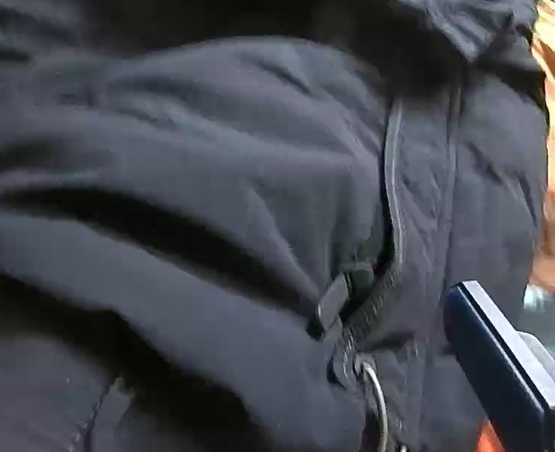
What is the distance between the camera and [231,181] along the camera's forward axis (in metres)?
0.159

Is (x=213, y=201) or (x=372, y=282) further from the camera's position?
(x=372, y=282)

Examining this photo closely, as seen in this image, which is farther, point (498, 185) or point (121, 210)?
point (498, 185)

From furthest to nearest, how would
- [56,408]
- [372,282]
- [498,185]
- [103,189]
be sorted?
[498,185]
[372,282]
[103,189]
[56,408]

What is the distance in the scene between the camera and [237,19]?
0.846 feet

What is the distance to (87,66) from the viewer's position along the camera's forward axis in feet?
0.694

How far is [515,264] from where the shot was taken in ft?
0.727

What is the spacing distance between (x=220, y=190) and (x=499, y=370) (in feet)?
0.348

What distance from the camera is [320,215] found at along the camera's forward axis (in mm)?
169

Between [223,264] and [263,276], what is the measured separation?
0.046ft

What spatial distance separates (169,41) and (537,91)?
0.262 meters

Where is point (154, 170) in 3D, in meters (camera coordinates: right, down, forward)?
(-0.043, -0.019, 0.153)

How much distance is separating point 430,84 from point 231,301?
0.621 feet

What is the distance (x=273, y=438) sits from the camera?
133 mm

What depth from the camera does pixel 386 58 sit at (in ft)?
0.823

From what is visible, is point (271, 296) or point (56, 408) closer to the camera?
point (56, 408)

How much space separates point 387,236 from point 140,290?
106 mm

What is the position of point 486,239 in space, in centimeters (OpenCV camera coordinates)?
(10.8, 1.0, 21.8)

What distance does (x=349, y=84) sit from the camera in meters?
0.223

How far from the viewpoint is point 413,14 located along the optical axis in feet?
0.802

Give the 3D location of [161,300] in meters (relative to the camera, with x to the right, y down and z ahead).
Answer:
(-0.035, 0.023, 0.135)

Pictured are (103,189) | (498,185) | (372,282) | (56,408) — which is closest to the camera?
(56,408)

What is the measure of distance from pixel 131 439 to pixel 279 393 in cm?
4.9
